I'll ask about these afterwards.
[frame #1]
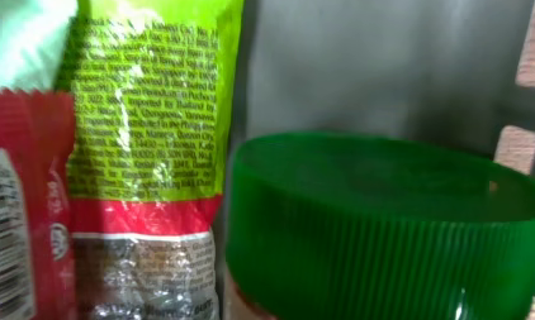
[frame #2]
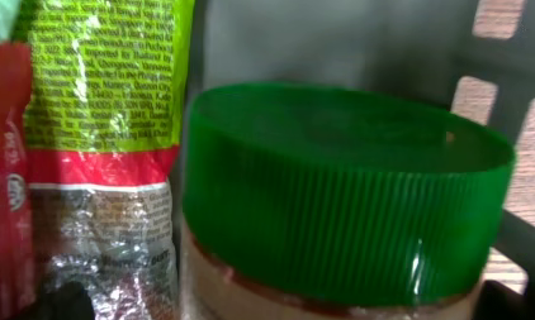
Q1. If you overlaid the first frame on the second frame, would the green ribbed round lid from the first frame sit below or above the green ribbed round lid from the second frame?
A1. below

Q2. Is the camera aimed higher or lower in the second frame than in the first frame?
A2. lower

